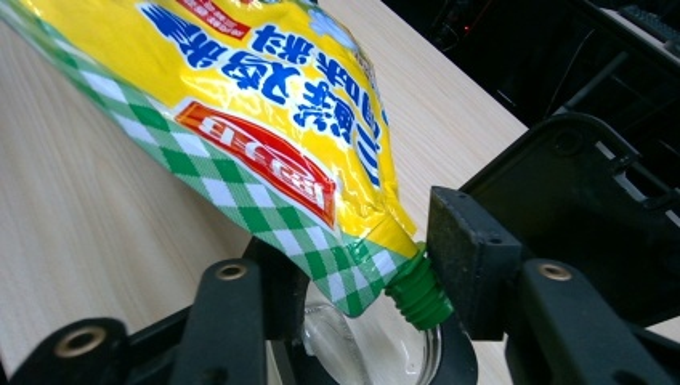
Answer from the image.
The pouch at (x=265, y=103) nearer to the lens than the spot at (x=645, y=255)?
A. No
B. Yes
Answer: B
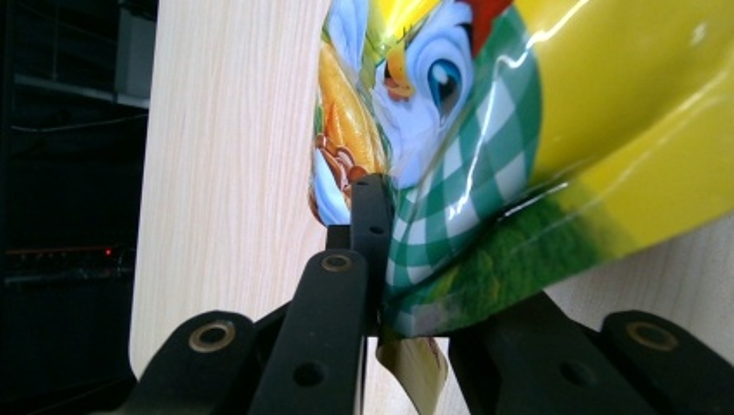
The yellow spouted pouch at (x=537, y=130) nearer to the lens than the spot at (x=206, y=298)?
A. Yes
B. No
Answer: A
